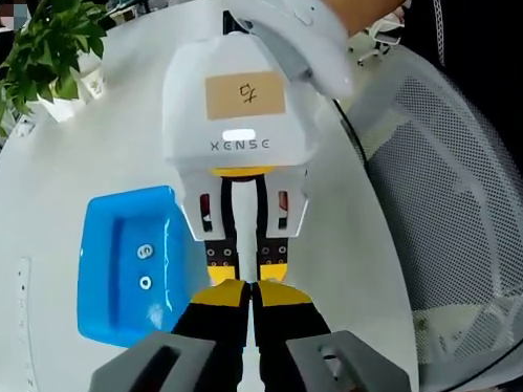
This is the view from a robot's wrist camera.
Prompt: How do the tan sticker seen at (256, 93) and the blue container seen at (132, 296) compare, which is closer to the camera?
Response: the tan sticker

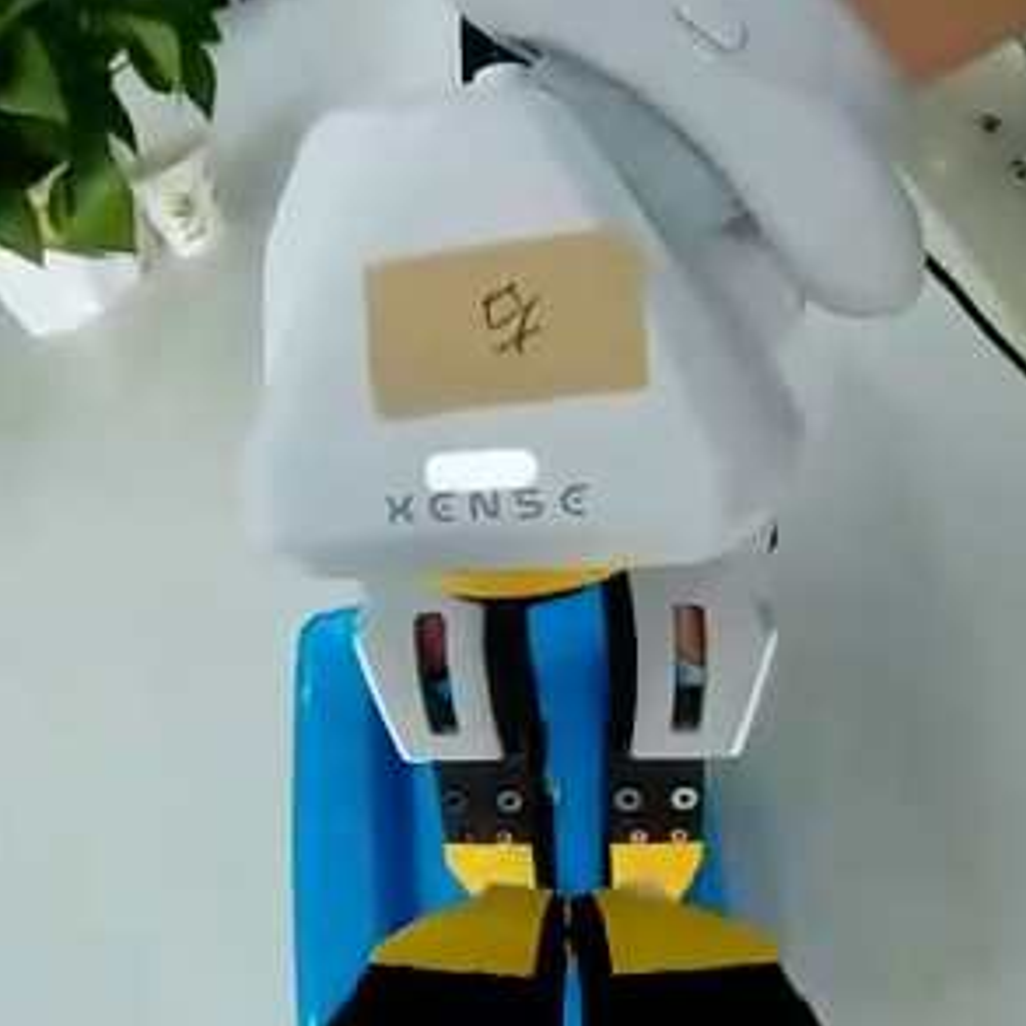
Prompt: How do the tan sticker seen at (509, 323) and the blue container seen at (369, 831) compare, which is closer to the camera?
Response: the tan sticker

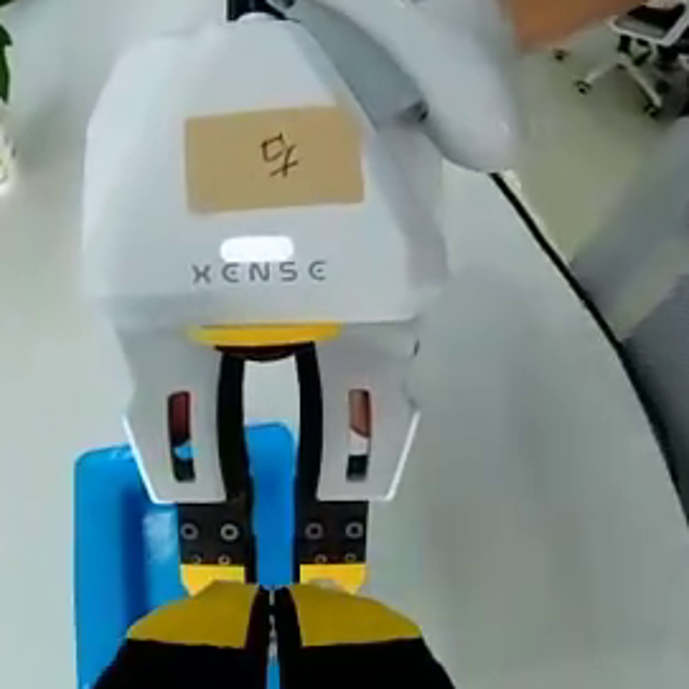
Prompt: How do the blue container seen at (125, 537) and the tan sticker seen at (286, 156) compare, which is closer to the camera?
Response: the tan sticker

